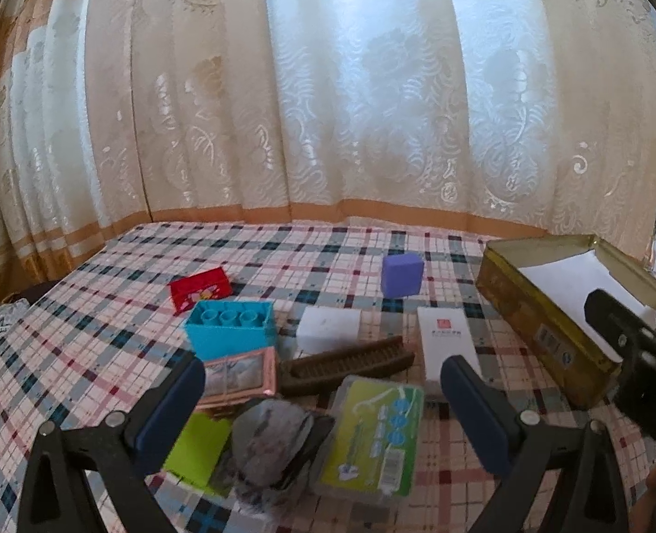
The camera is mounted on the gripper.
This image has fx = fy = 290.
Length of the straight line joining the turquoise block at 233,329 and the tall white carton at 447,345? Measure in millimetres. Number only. 159
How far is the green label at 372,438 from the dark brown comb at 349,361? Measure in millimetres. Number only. 70
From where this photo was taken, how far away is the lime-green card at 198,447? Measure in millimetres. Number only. 114
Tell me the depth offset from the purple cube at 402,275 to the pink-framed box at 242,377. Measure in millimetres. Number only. -106
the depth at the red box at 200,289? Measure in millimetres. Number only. 262
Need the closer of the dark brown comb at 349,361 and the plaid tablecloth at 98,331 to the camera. dark brown comb
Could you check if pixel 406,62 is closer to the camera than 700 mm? yes
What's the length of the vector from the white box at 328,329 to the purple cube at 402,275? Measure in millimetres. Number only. 99
